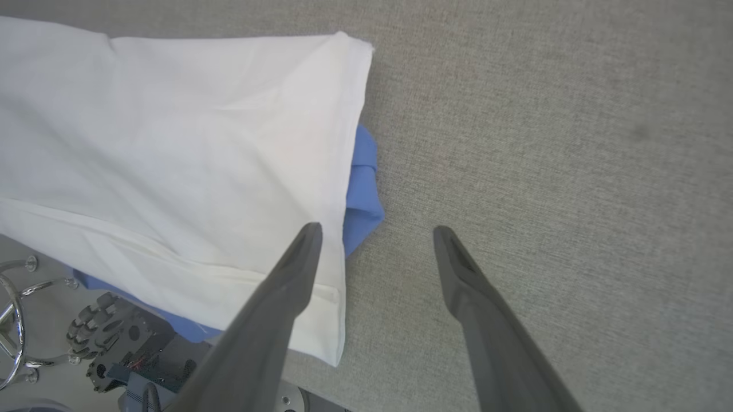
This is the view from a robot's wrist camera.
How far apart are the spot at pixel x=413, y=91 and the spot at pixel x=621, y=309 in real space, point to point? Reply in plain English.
They're about 14.5 centimeters apart.
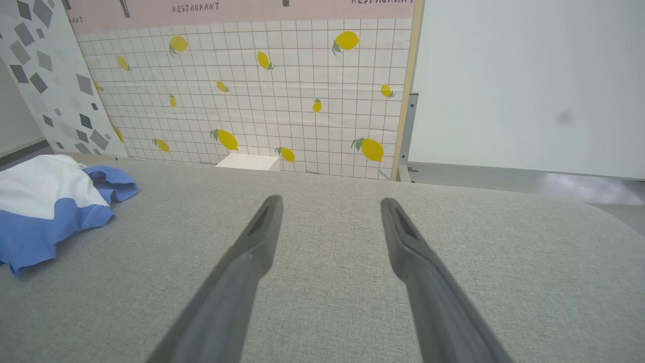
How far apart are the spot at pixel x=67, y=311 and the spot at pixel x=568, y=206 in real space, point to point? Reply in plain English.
They're about 63.6 centimeters apart.
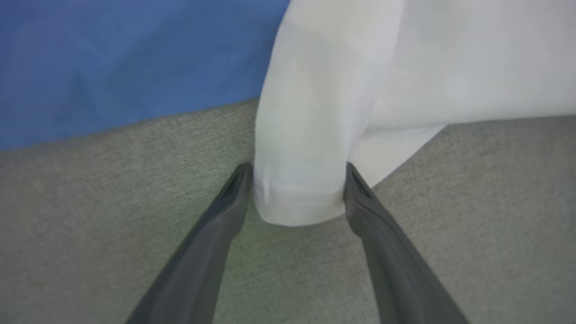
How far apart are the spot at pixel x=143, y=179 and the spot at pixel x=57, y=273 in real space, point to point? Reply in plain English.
They're about 7.0 centimeters apart.
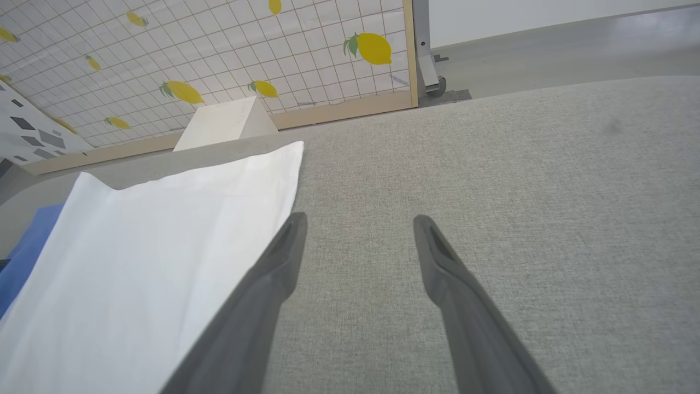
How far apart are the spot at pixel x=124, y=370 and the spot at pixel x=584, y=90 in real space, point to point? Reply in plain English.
They're about 44.1 centimeters apart.
